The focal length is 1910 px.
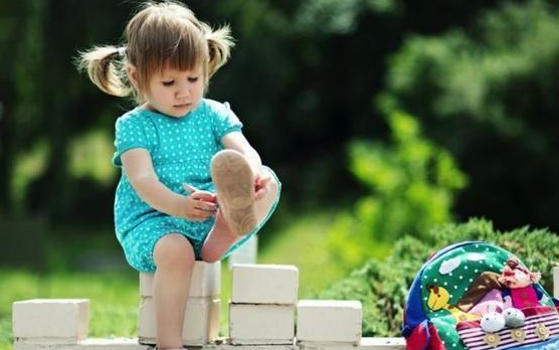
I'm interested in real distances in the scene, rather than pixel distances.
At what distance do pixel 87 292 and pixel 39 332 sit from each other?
13375 millimetres

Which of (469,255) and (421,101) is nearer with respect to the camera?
(469,255)

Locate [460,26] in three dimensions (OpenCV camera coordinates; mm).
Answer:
(2506, -2048, 26432)

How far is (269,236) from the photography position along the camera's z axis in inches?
969

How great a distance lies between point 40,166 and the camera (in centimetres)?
2913

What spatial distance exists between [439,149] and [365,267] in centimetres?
1157

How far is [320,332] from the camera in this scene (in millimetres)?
6905

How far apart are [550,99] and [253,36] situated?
6105 millimetres

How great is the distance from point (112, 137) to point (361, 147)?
8121 mm

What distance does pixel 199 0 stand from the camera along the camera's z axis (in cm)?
2599

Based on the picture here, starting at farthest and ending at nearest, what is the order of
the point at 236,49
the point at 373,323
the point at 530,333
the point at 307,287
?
the point at 236,49
the point at 307,287
the point at 373,323
the point at 530,333

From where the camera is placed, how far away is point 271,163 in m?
27.3

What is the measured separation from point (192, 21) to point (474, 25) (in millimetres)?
19116

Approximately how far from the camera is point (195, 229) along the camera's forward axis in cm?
678

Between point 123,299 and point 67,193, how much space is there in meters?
10.3

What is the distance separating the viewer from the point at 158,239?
655 centimetres

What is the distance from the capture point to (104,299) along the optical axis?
59.9 feet

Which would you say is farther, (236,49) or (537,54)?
(236,49)

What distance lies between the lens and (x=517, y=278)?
21.4 ft

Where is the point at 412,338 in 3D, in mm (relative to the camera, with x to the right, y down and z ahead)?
(450, 551, 6458)

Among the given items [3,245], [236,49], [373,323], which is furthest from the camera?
[236,49]

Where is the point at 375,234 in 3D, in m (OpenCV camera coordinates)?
(0.85, 0.53, 17.04)

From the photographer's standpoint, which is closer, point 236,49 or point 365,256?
point 365,256
